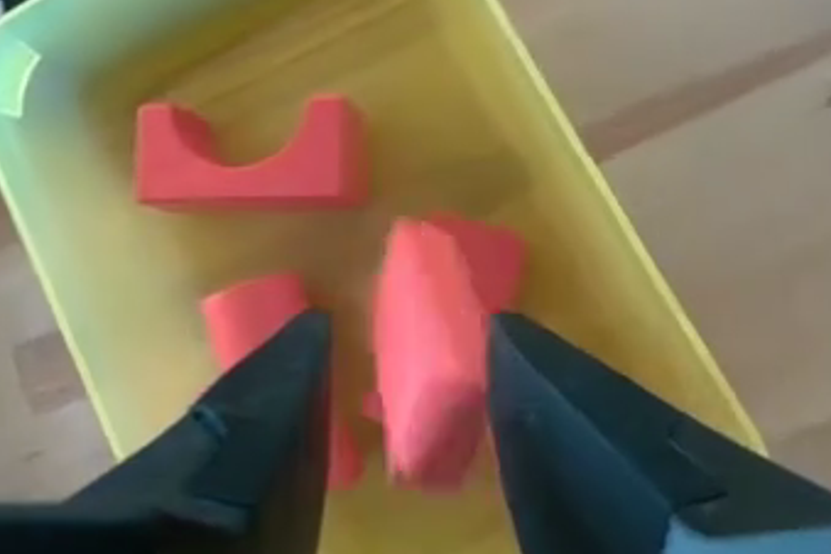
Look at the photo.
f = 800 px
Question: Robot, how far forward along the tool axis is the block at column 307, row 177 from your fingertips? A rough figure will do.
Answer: Roughly 11 cm.

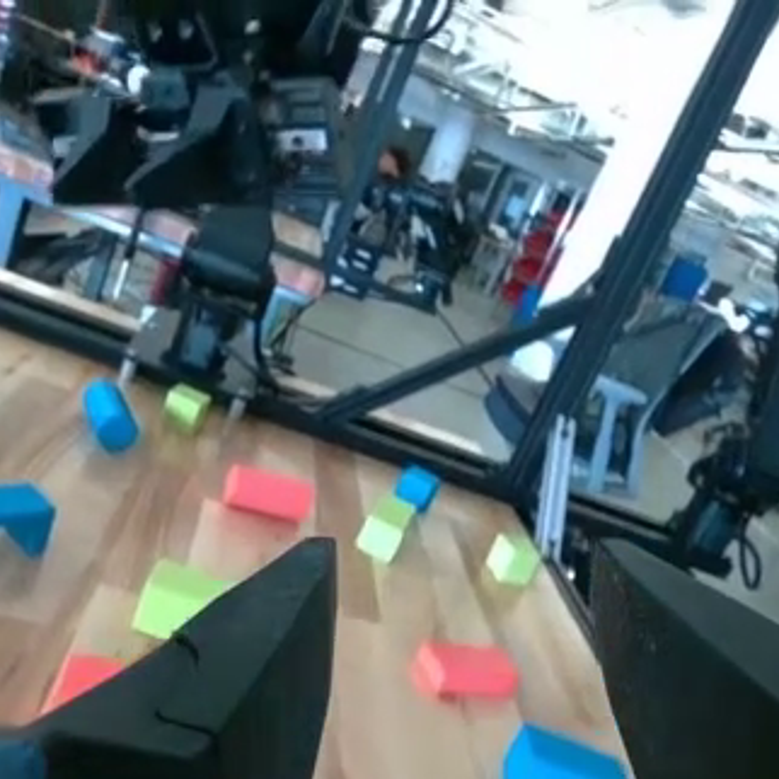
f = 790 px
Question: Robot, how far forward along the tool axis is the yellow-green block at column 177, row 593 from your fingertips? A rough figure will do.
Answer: Roughly 26 cm.

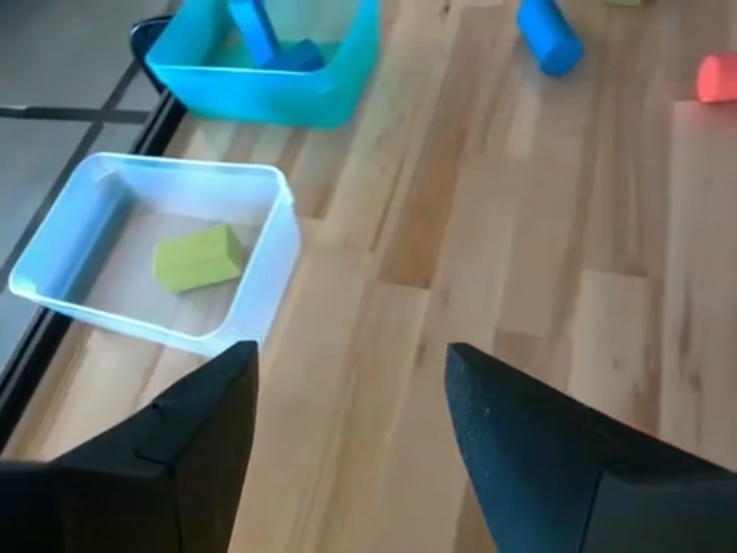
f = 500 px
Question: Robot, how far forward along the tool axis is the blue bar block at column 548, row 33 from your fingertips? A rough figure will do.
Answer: Roughly 32 cm.

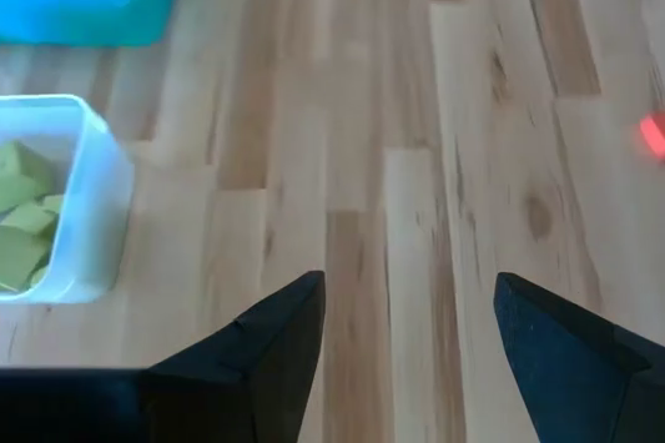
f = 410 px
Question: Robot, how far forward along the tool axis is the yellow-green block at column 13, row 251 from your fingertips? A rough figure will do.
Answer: Roughly 13 cm.

